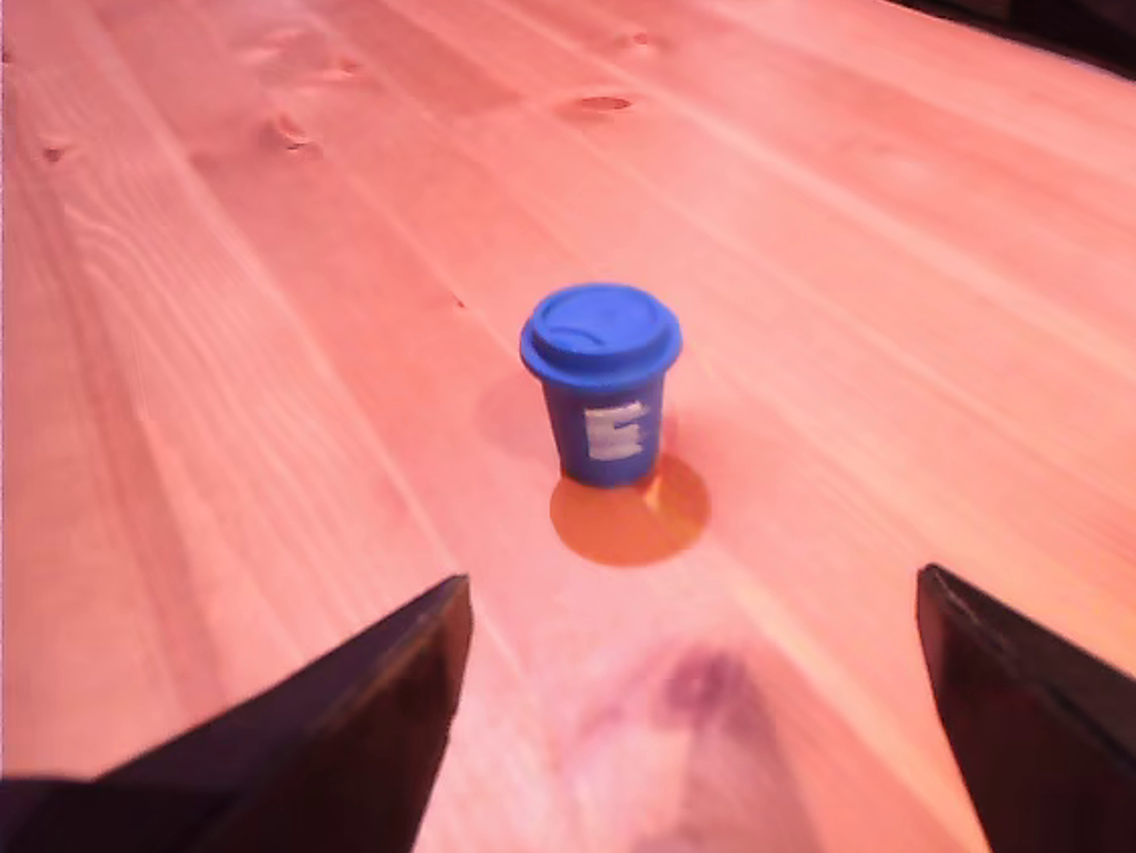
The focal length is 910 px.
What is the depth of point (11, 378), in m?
0.258
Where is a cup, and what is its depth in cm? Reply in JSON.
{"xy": [599, 342], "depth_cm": 19.7}
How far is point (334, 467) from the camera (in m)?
0.227
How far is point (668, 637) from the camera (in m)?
0.187
